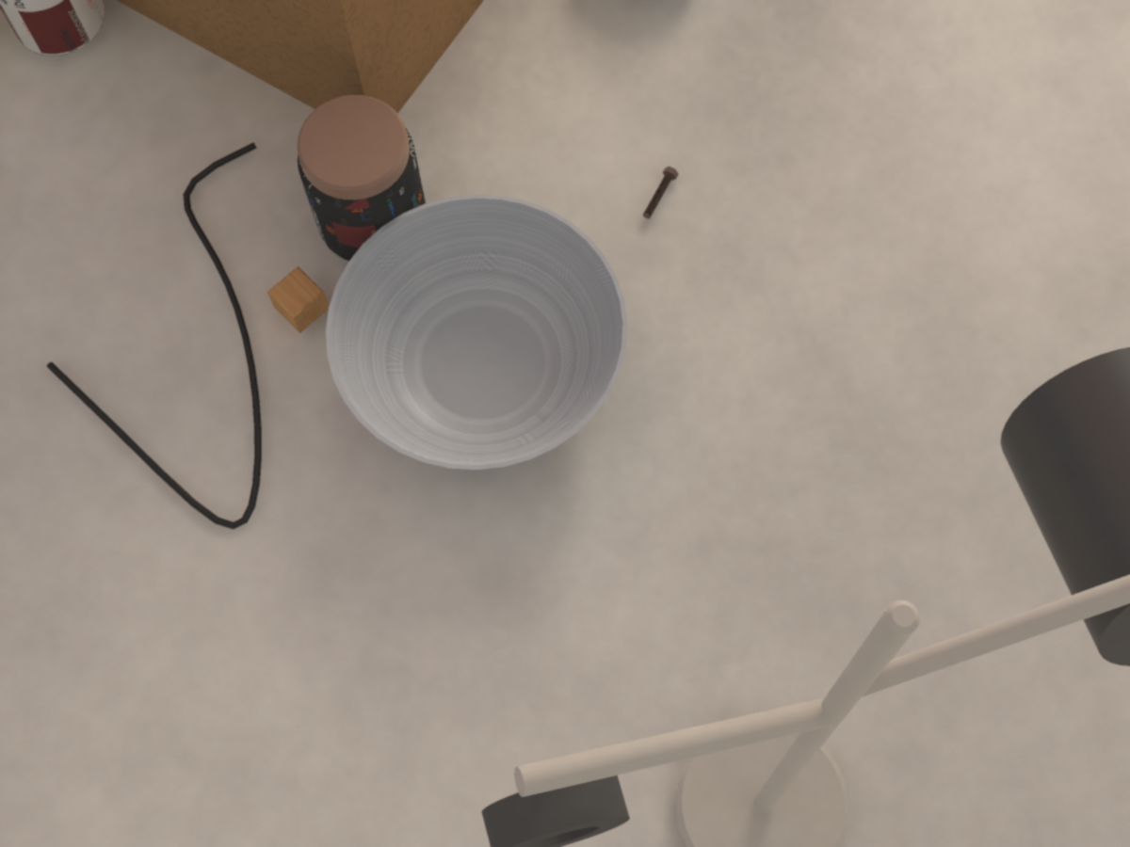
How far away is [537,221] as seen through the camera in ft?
3.36

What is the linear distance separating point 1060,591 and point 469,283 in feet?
1.40

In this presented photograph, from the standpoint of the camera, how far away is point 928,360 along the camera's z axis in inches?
40.87

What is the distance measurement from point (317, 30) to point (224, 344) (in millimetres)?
214

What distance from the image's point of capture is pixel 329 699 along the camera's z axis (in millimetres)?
965

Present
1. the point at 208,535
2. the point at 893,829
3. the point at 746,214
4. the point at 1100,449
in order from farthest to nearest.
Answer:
the point at 746,214
the point at 208,535
the point at 893,829
the point at 1100,449

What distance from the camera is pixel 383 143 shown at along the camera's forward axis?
3.233 ft

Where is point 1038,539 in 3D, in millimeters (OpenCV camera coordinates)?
(297, 73, 993)

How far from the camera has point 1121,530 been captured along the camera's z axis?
59.2cm

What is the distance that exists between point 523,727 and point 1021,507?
1.125 feet

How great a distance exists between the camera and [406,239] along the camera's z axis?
40.44 inches

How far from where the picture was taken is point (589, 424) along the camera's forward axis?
102.6cm

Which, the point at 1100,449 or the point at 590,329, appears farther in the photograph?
the point at 590,329

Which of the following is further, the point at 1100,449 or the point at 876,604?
the point at 876,604

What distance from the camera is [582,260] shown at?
40.12 inches

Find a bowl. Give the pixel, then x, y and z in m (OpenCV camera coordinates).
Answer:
[476, 331], at (-0.058, -0.061, 1.047)

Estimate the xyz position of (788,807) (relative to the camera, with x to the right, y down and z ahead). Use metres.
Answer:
(0.130, 0.224, 0.923)

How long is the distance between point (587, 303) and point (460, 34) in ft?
0.81
